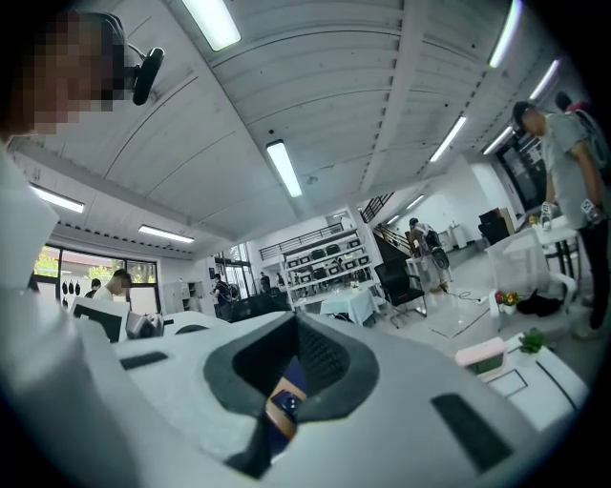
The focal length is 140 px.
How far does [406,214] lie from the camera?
4.313 m

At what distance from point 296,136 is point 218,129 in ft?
3.176

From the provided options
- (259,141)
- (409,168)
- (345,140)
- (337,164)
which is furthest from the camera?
(409,168)

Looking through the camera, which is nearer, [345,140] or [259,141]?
[259,141]

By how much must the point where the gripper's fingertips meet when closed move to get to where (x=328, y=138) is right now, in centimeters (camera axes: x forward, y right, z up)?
(168.1, 46.3, 155.9)

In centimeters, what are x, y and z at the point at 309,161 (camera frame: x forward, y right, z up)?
(216.0, 20.5, 132.9)

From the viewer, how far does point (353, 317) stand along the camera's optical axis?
183.0 centimetres

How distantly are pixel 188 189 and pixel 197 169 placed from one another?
44.3cm

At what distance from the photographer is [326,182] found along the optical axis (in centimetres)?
284.5

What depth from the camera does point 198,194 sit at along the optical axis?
6.704ft

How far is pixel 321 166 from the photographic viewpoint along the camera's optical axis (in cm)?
233.7

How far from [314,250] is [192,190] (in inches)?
108.74

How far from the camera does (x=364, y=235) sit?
3106mm

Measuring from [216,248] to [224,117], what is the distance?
340.3cm

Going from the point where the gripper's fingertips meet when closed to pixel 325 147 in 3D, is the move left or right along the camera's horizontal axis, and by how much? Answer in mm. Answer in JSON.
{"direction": "right", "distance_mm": 430}

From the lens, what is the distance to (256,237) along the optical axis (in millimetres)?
3886

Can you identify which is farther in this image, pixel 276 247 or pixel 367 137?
pixel 276 247

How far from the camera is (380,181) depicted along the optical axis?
327.8 centimetres

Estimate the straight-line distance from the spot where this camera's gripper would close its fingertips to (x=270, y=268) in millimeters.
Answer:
4380

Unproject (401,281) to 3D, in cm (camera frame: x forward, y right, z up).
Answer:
(197.7, 166.8, -62.0)

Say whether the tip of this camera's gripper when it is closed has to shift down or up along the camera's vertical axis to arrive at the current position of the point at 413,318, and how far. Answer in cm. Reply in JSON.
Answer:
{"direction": "down", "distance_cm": 111.2}

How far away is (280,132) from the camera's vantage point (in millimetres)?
1528

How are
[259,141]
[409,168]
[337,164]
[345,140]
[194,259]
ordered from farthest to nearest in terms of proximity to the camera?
[194,259], [409,168], [337,164], [345,140], [259,141]

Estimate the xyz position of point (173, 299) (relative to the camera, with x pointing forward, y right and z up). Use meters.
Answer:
(2.898, -3.191, -1.467)

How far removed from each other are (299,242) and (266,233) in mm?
1092

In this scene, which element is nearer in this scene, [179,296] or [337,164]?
[337,164]

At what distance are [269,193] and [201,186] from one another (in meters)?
1.219
